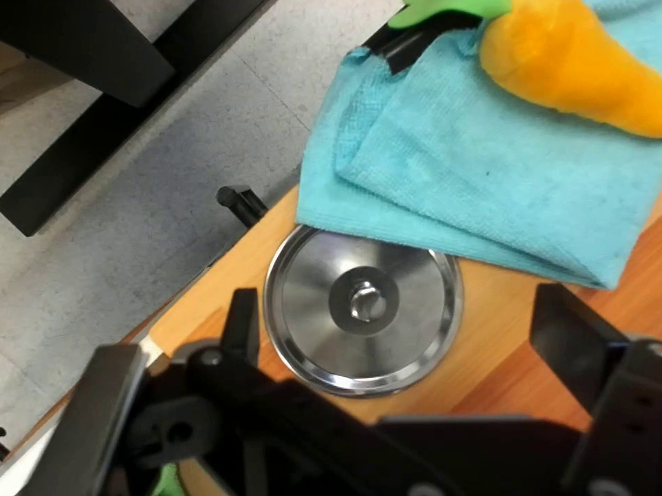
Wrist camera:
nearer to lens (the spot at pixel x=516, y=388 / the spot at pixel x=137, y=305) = the spot at pixel x=516, y=388
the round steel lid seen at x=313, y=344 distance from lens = 25.1 cm
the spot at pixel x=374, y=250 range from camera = 24.7 cm
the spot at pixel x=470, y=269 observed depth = 25.3 cm
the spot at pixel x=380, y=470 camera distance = 7.3 cm
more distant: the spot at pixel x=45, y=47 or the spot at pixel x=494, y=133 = the spot at pixel x=45, y=47
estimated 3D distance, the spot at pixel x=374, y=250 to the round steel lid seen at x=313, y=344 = 5.6 cm
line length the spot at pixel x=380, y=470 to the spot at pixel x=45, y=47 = 46.1 cm
